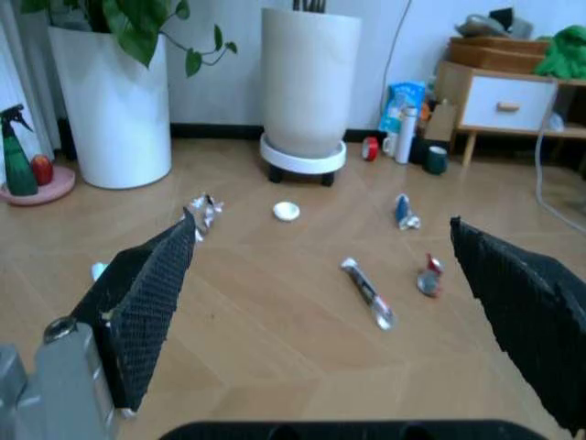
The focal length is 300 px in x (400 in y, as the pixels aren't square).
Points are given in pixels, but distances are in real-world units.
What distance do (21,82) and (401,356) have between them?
1.393 m

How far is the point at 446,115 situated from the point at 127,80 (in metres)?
1.463

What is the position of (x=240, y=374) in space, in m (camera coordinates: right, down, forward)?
(-0.105, 0.239, 0.613)

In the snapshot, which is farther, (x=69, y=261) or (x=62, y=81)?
(x=62, y=81)

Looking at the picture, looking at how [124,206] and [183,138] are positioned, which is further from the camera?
[183,138]

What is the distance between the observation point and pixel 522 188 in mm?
1478

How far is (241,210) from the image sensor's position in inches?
43.08

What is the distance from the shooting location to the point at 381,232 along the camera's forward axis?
1067 mm

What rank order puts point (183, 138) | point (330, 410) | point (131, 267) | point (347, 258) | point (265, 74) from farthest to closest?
point (183, 138)
point (265, 74)
point (347, 258)
point (330, 410)
point (131, 267)

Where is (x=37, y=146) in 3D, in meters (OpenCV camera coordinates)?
(-0.964, -0.214, 1.104)

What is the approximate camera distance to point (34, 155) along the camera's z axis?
1.087m

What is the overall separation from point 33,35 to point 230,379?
1.247 meters

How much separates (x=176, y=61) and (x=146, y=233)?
83.5cm

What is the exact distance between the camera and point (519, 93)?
1.503 metres

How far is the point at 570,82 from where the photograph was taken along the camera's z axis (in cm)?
151.0

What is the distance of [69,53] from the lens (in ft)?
3.136

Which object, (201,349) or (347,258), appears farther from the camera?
(347,258)

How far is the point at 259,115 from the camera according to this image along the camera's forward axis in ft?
5.365

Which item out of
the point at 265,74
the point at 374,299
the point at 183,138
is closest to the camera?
the point at 374,299

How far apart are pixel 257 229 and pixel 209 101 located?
32.23 inches

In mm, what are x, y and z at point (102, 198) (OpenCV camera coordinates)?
(-697, -64, 1077)

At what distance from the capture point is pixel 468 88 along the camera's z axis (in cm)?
146.9

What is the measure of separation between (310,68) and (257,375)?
823mm
